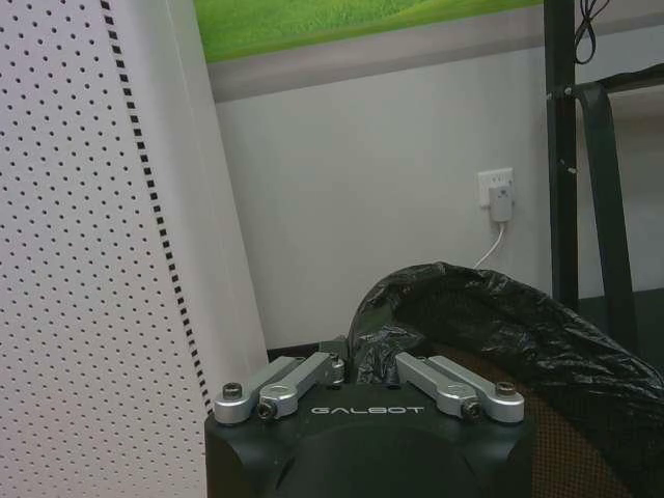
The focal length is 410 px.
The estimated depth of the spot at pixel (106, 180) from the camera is 44.6 cm.
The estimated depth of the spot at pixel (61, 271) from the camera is 47.4 cm.
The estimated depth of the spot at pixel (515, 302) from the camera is 28.8 cm.
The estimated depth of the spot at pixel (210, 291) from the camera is 51.8 cm.
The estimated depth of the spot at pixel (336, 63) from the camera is 91.2 cm.
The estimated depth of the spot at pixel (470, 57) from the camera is 90.7 cm.
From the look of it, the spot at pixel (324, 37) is 89.8 cm from the camera.
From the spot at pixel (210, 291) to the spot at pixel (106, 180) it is 17.4 cm.
